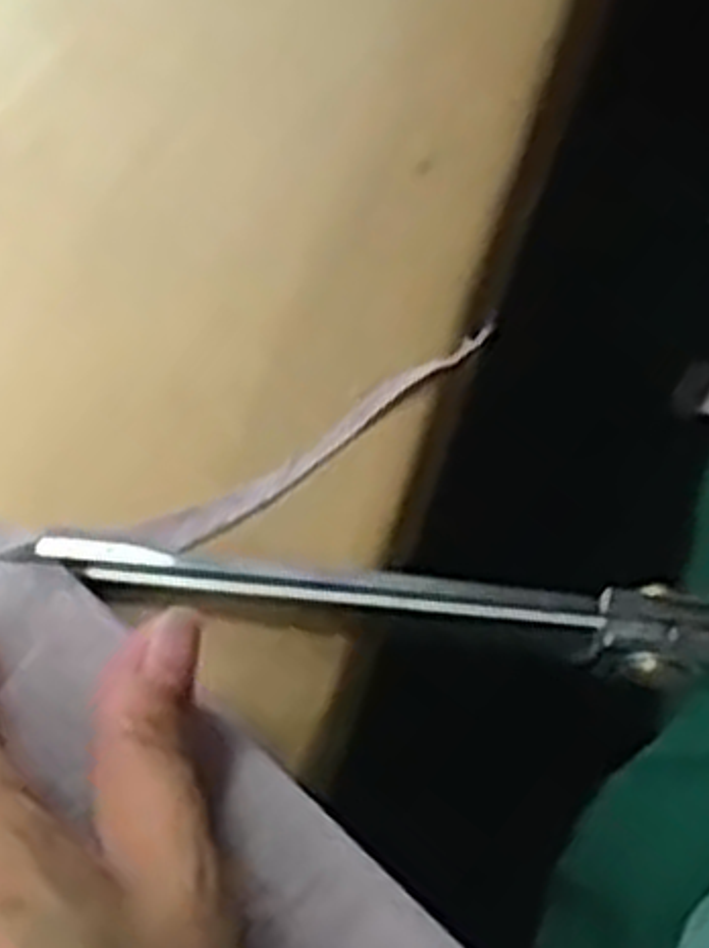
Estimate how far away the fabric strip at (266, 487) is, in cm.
31.8
